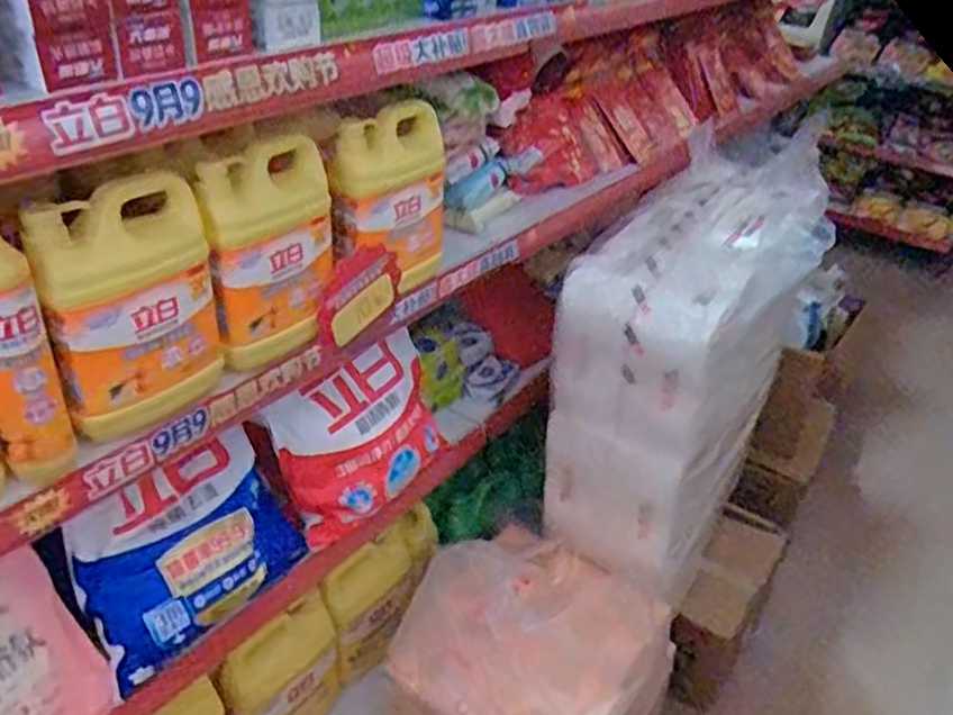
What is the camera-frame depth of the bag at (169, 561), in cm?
90.0
